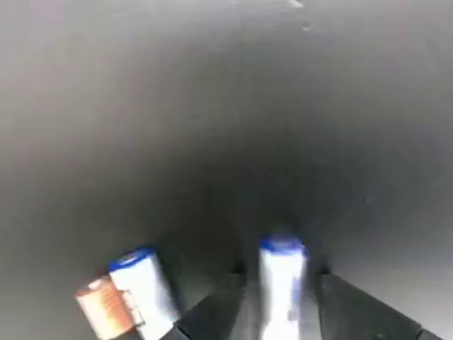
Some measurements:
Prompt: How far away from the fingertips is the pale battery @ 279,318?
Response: About 8 millimeters straight-line.

